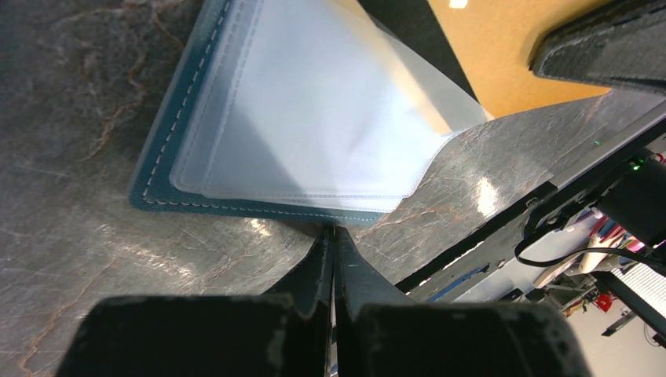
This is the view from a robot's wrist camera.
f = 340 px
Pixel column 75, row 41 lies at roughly 6.1 cm from the camera.
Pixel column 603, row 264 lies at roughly 63.9 cm from the camera.
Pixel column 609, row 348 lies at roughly 327.0 cm from the camera.
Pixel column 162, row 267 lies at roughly 11.3 cm from the camera.
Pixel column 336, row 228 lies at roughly 13.8 cm from the camera.
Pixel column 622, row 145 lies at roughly 29.8 cm from the camera.
